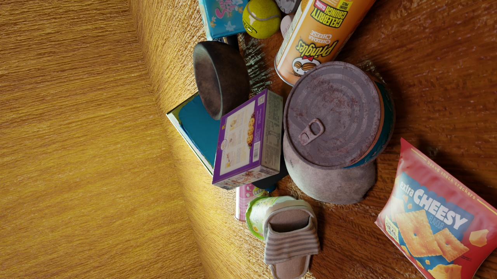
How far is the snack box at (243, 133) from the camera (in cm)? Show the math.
Edges: (257, 94), (250, 183)
Real size ≈ 15.7 cm
Apparent size = √((257 - 250)² + (183 - 94)²) = 89 px
Focal length ≈ 360 px
Depth = focal length × real size / apparent size = 360 × 15.7 / 89 = 63.5 cm
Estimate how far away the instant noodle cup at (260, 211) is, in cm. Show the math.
Edges: (290, 196), (256, 237)
Real size ≈ 11.5 cm
Apparent size = √((290 - 256)² + (237 - 196)²) = 53 px
Depth = focal length × real size / apparent size = 360 × 11.5 / 53 = 78.1 cm
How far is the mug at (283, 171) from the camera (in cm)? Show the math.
Edges: (283, 132), (253, 184)
Real size ≈ 11.4 cm
Apparent size = √((283 - 253)² + (184 - 132)²) = 60 px
Depth = focal length × real size / apparent size = 360 × 11.4 / 60 = 68.4 cm
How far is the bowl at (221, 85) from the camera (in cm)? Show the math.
Edges: (200, 42), (220, 119)
Real size ≈ 16.6 cm
Apparent size = √((220 - 200)² + (119 - 42)²) = 80 px
Depth = focal length × real size / apparent size = 360 × 16.6 / 80 = 74.7 cm
